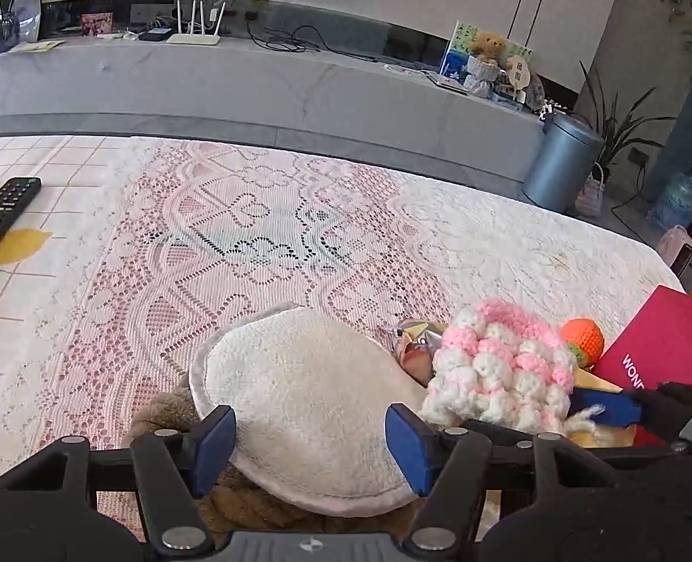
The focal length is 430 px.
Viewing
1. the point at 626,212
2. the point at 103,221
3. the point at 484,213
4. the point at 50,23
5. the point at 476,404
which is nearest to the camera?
the point at 476,404

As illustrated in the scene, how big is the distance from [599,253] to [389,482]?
1.701ft

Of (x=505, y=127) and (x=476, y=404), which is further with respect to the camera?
(x=505, y=127)

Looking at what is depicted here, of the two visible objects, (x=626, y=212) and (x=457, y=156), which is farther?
(x=626, y=212)

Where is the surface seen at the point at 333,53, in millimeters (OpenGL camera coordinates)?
(-34, 911, -1542)

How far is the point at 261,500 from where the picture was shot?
140mm

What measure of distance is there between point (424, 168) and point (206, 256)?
1395 millimetres

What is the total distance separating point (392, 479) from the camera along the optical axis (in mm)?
141

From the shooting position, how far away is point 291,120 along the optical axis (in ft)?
5.045

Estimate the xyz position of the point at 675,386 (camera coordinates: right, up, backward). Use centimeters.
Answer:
(16.4, -4.7, -16.0)

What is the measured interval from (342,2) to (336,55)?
0.240 meters

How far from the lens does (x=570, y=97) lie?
1.755 metres

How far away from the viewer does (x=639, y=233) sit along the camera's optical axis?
187.6 cm

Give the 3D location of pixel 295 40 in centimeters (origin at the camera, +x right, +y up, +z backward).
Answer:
(-18.6, 99.3, -155.4)

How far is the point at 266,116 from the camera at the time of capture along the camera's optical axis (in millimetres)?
1520

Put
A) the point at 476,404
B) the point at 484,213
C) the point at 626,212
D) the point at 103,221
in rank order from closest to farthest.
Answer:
the point at 476,404 → the point at 103,221 → the point at 484,213 → the point at 626,212

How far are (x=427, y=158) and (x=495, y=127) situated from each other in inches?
12.70

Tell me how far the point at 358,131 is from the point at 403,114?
187 mm

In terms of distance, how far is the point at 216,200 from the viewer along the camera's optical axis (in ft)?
1.234

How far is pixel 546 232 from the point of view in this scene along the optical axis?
20.08 inches

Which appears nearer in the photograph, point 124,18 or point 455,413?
point 455,413

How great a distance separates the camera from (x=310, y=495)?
130mm

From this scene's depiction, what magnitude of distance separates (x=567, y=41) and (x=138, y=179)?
2.004 m
